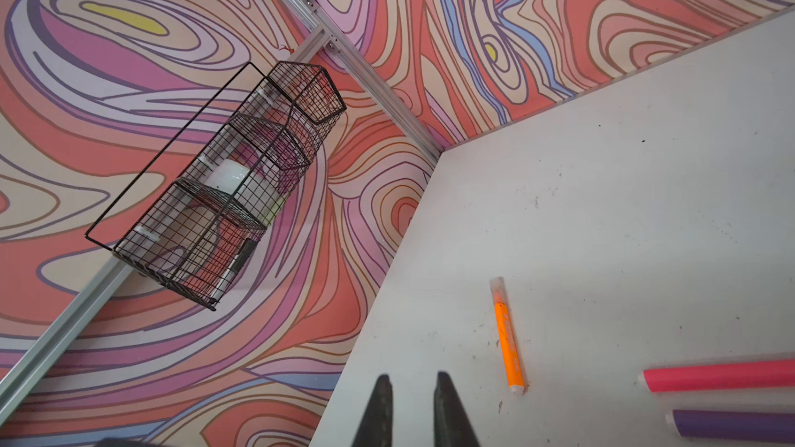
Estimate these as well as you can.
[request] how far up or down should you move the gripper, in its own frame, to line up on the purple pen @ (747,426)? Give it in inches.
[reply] down by 4.6
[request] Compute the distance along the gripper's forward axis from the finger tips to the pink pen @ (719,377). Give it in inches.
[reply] 3.4
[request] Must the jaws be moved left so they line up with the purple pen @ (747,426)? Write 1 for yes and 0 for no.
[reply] 0
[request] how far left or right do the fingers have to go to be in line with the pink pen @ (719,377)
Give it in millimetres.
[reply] right by 222
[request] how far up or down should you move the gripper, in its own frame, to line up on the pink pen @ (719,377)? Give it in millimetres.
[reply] down by 111
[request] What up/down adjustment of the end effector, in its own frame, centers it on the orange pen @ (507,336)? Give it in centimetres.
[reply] down by 19.2
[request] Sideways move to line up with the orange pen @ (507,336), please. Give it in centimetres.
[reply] right by 11.5
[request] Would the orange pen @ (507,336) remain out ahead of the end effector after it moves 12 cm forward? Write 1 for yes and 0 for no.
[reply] 1
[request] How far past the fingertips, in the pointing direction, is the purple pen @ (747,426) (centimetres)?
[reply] 5.8
